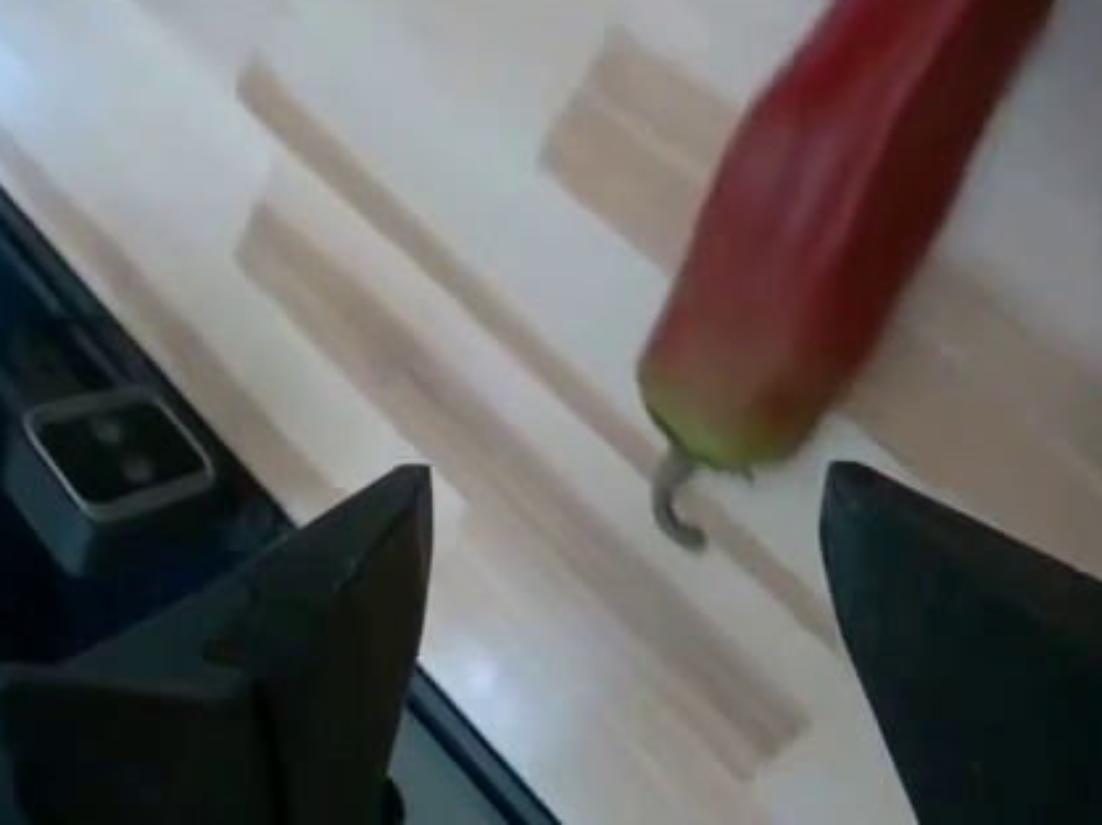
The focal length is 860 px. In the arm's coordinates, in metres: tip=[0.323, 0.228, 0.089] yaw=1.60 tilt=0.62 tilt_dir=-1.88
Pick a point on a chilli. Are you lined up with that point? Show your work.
Chilli: pixel (858, 170)
Where the gripper would land, going straight down: (800, 399)
Error right in the image ≈ 0.009 m
Error up in the image ≈ 0.044 m
Image right, in the arm's axes = (cos(yaw), sin(yaw)) = (cos(1.60), sin(1.60)) = (-0.029, 1.000)
Image up, in the arm's axes = (-sin(yaw), cos(yaw)) = (-1.000, -0.029)
Move = error right * image right + error up * image up = 0.009 * (-0.029, 1.000) + 0.044 * (-1.000, -0.029) = (-0.044, 0.008) m
Target = tip + move = (0.323, 0.228) + (-0.044, 0.008) = (0.279, 0.236) m
Length of the move = sqrt((-0.044)^2 + 0.008^2) = 0.045 m
Lined up (within 0.02 m)? 0.045 >= 0.02, so no
